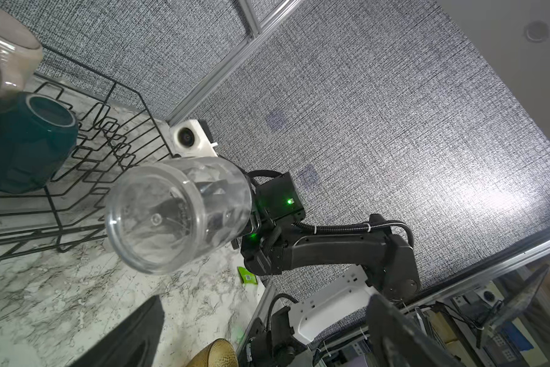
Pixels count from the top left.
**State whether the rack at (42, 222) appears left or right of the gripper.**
left

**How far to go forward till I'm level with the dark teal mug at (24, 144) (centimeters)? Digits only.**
17.4

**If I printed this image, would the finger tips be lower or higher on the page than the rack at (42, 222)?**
lower

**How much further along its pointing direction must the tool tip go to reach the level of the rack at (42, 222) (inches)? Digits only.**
7.3

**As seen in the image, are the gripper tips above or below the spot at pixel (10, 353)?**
above

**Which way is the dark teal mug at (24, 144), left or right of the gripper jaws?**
left

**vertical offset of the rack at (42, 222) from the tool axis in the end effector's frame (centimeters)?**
down: 8.9

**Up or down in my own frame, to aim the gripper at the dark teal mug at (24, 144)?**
up

